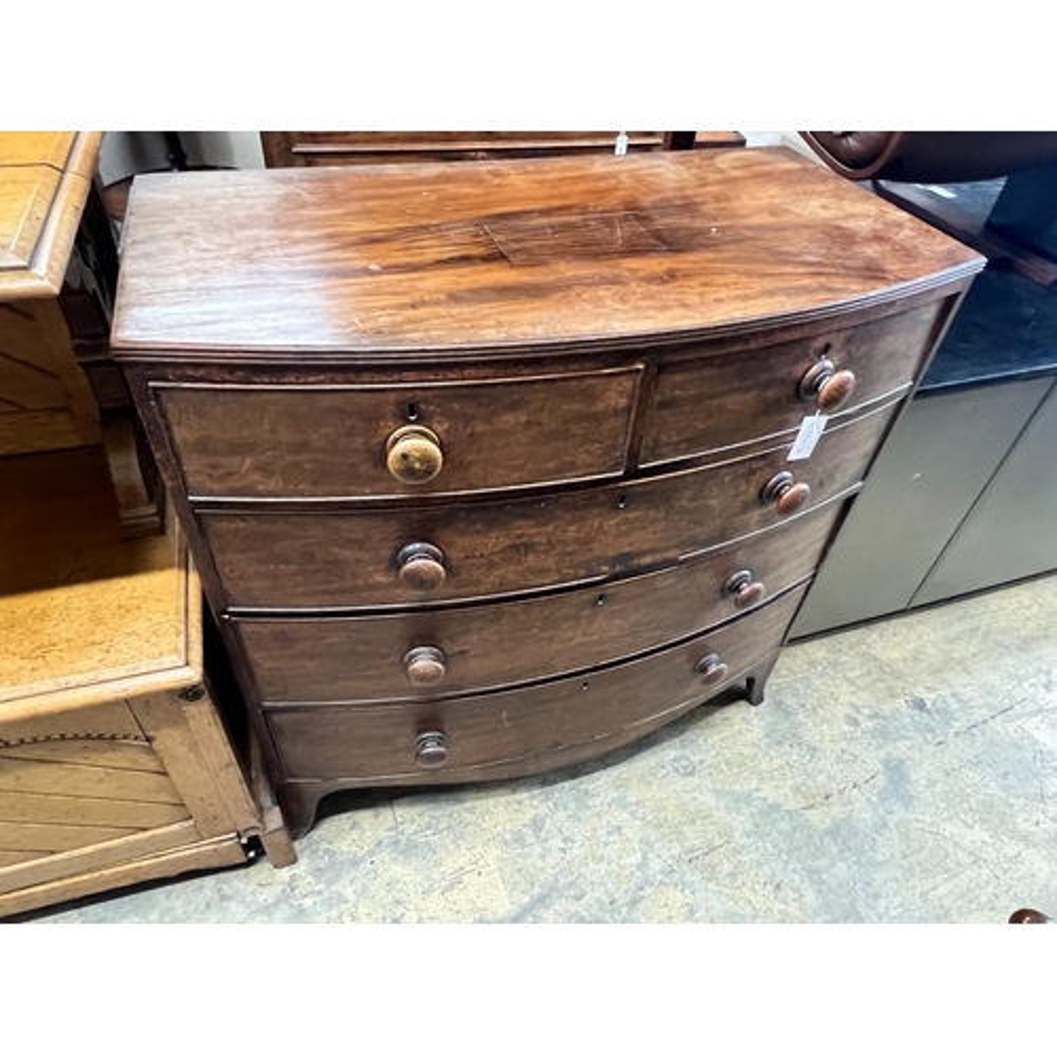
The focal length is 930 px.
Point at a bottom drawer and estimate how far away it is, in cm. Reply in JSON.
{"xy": [521, 713], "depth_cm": 160.9}
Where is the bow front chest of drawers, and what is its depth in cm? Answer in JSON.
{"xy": [514, 436], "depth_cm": 115.4}
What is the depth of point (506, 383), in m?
1.095
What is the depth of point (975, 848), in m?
1.939
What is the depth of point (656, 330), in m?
1.103
